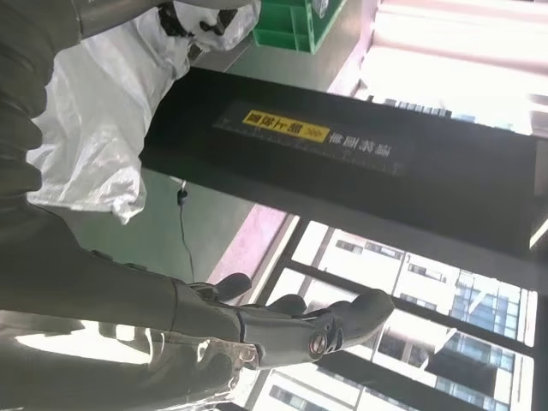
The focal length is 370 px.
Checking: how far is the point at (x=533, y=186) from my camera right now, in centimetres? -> The depth is 25.3 centimetres.
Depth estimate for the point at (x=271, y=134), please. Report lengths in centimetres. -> 33.5 centimetres, roughly.
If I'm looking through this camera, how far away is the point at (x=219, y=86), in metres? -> I'd estimate 0.393 metres.
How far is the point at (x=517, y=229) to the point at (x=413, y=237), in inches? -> It comes to 2.6 inches.
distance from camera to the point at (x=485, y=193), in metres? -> I'd say 0.257 metres.
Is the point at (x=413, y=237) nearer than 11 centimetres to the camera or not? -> No.
